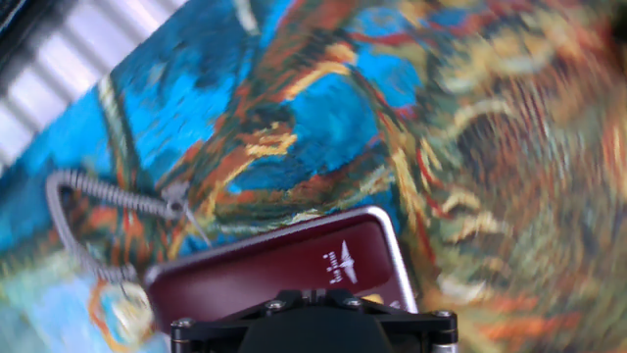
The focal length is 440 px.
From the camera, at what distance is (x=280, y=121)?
1.293ft

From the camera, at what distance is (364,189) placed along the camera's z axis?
0.402 meters

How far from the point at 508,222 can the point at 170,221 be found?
0.309 m

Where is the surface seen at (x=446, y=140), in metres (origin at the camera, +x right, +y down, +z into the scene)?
(0.118, -0.038, 0.405)

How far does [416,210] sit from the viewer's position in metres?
0.406

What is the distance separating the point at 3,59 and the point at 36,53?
0.025m

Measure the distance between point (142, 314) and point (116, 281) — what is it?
0.037m

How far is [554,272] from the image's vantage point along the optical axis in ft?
1.373

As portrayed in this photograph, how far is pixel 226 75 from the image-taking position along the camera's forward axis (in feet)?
1.272

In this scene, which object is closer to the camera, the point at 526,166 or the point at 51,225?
the point at 51,225

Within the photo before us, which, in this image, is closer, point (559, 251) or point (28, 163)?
point (28, 163)

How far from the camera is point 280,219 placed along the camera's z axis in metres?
0.399

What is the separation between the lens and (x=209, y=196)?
394 mm

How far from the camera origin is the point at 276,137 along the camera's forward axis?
395 millimetres

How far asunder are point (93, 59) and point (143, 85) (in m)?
0.047

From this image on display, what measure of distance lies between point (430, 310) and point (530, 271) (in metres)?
0.101

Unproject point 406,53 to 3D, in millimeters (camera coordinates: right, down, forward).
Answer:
(80, -116, 397)

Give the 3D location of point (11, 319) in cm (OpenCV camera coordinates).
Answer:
(-26.9, 12.0, 38.8)

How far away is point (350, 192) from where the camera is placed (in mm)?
401

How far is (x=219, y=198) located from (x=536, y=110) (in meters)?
0.299
